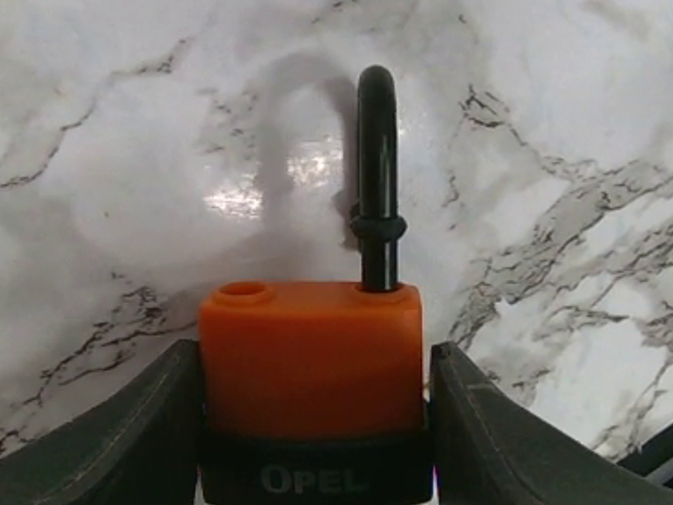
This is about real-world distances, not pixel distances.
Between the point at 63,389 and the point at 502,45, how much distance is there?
12.3 centimetres

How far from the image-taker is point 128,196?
141 millimetres

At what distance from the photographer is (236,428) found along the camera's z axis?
13.5cm

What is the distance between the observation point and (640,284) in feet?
0.684

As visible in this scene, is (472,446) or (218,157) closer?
(472,446)

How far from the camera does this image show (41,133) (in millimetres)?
131

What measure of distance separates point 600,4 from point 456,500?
5.20 inches

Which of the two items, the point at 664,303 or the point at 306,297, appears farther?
the point at 664,303

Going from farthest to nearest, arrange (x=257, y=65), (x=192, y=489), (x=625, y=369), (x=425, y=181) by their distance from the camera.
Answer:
1. (x=625, y=369)
2. (x=425, y=181)
3. (x=257, y=65)
4. (x=192, y=489)

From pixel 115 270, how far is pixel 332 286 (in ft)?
0.141

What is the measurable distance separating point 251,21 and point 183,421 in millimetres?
78

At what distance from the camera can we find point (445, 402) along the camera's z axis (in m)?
0.115

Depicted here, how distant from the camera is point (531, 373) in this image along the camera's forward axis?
0.198m

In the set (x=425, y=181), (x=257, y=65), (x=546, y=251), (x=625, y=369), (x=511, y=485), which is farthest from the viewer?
(x=625, y=369)

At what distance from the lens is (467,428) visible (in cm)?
9.7

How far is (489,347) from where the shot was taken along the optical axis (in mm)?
189

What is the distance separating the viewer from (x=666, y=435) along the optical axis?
23.2 cm

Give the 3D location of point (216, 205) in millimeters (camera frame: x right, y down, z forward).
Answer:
(-24, -10, 149)

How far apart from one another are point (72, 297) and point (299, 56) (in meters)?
0.066

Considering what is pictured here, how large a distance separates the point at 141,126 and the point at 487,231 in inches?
3.45

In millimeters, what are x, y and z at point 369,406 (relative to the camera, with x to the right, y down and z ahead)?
(6, 28, 132)

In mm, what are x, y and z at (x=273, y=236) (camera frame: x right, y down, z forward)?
(-13, -3, 156)

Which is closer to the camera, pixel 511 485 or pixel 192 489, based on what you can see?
pixel 511 485
